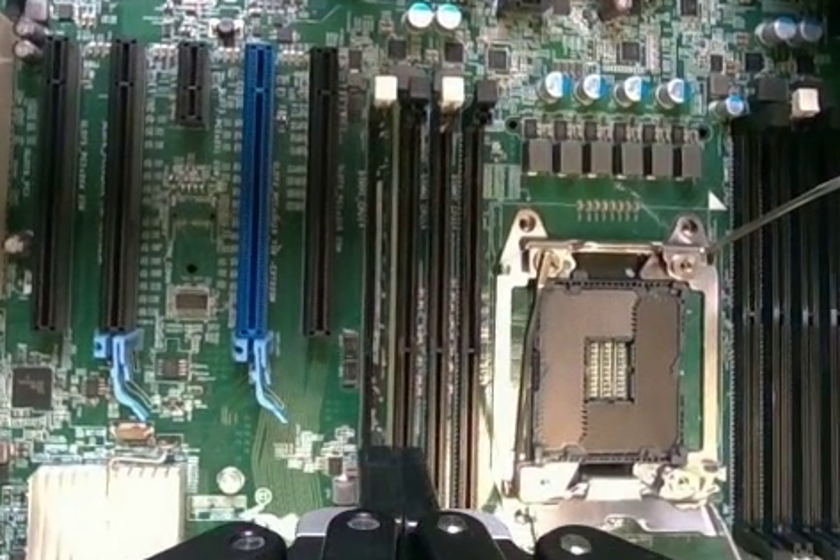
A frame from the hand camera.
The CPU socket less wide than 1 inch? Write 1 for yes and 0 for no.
0
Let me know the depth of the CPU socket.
9.0 inches
